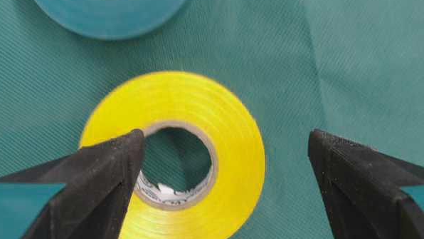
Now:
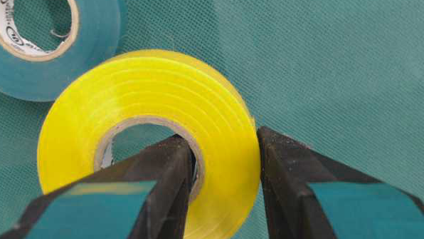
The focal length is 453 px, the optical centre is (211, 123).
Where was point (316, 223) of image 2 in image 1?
on the gripper
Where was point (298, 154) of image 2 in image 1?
on the gripper
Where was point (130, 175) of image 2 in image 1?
on the gripper
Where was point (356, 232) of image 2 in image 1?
on the gripper
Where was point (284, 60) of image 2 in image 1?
[371, 13]
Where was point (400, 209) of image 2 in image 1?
on the gripper
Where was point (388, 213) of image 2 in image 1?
on the gripper
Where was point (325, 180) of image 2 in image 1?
on the gripper
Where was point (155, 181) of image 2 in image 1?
on the gripper
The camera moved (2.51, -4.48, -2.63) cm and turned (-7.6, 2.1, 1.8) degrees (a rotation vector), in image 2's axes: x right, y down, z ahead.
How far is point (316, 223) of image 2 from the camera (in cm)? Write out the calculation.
Match in image 1: it moves with the camera, so can't triangulate
Estimated depth ~ 8.1 cm
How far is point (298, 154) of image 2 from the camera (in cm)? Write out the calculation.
Match in image 1: it moves with the camera, so can't triangulate
Estimated depth ~ 12.6 cm
